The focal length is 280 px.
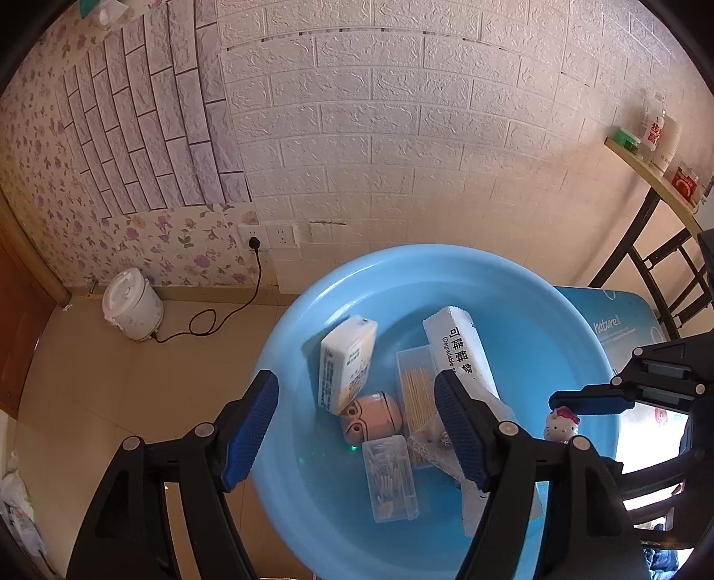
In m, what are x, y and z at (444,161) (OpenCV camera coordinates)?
(0.191, -0.306, 0.520)

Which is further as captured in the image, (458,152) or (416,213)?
(416,213)

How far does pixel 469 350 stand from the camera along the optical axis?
190mm

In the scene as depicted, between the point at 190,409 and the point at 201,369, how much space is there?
0.494ft

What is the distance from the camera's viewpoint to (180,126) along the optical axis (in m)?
0.444

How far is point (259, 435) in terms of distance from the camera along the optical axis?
0.084 m

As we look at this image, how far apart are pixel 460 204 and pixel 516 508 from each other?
66.5 centimetres

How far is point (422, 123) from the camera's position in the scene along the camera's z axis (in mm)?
458

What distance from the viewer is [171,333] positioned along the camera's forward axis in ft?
2.965

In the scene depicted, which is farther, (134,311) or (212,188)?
(134,311)

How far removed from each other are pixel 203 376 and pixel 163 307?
406mm

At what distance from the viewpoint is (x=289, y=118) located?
0.459 meters

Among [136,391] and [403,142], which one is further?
[136,391]

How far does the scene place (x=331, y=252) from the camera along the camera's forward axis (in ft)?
2.512

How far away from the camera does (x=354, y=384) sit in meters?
0.199

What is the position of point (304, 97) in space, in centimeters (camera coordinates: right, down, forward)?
(-10.2, -40.1, 42.4)

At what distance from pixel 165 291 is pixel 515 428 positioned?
48.02 inches
